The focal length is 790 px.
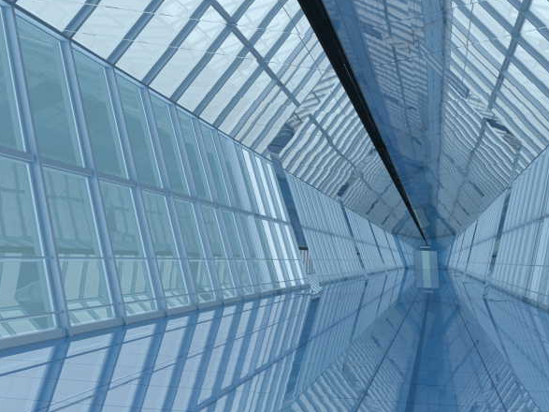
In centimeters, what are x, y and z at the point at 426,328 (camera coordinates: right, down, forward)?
(232, 178, 1347)

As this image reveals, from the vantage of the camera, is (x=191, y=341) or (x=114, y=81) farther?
(x=114, y=81)

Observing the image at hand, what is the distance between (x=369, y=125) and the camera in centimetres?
1709

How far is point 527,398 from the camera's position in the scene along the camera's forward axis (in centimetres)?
691

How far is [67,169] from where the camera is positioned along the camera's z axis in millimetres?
11863

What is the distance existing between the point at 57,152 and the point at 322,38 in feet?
88.2

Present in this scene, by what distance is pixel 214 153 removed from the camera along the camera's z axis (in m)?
38.2

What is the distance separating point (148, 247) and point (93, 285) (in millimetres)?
17985

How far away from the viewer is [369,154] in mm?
21544

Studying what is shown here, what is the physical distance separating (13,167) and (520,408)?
33000 millimetres

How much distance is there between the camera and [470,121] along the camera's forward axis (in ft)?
59.1

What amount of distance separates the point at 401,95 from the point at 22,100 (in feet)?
21.1

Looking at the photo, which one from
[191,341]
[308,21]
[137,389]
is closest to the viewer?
[137,389]

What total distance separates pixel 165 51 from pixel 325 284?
23149mm

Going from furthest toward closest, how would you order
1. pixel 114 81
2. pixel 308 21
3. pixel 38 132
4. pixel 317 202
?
pixel 317 202 → pixel 38 132 → pixel 114 81 → pixel 308 21

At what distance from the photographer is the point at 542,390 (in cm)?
733

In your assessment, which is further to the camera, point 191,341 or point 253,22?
point 191,341

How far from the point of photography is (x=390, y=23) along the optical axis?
9.41 metres

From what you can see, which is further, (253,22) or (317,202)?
(317,202)

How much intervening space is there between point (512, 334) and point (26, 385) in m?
8.10

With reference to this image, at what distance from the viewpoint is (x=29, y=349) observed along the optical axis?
9.03 meters

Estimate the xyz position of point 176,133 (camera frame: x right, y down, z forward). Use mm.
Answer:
(-2316, -1691, 18877)

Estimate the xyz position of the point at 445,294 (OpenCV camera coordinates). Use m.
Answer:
(5.34, 2.57, 27.06)
